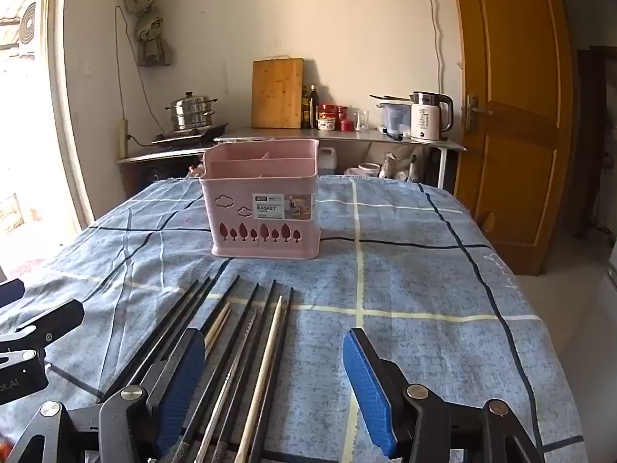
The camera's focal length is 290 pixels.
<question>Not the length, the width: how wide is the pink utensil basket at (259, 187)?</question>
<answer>Best guess: 140 millimetres.</answer>
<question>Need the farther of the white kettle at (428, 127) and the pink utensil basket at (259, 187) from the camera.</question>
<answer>The white kettle lies farther out.</answer>
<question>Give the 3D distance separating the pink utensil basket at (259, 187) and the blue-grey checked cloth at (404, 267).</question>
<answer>Straight line: 201 millimetres.</answer>
